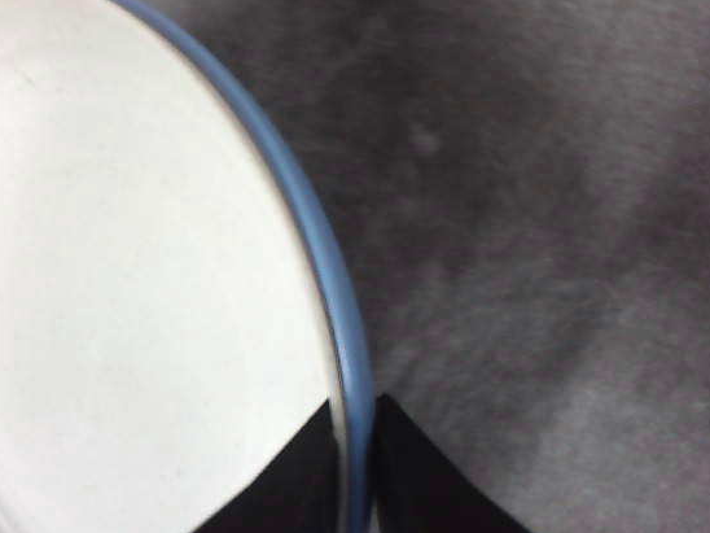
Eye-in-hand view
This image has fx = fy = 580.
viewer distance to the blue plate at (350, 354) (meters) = 0.102
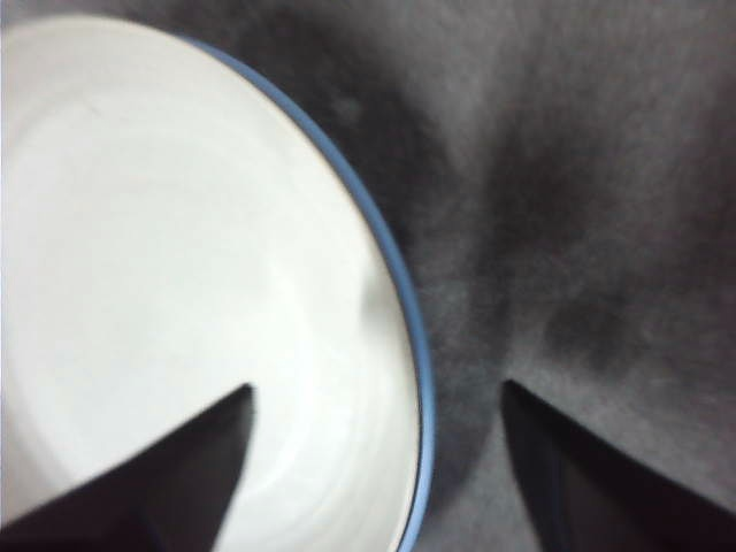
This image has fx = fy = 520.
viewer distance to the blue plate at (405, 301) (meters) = 0.131
